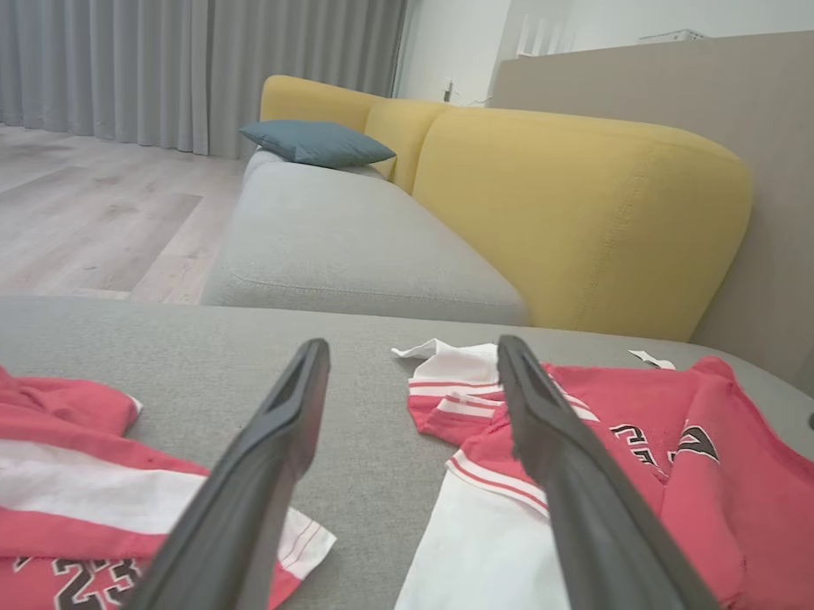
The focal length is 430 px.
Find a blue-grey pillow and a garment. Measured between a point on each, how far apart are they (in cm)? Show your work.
Blue-grey pillow: at (326, 144), depth ≈ 164.7 cm
Garment: at (18, 506), depth ≈ 18.4 cm
Difference across the image ≈ 75.6 cm
Depth difference = 164.7 - 18.4 = 146.3 cm
Distance = sqrt(difference across the image^2 + depth difference^2) = sqrt(75.6^2 + 146.3^2) = 164.7 cm
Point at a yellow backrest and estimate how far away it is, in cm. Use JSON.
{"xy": [598, 204], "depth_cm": 71.0}
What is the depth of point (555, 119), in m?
0.922
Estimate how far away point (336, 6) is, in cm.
316.1
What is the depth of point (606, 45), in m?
1.543
